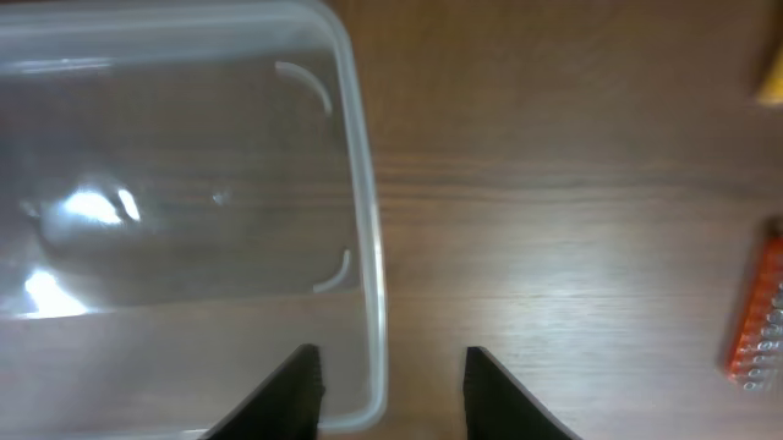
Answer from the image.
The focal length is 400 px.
In 3D, how far are the fingertips from the container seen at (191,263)?
21.8 cm
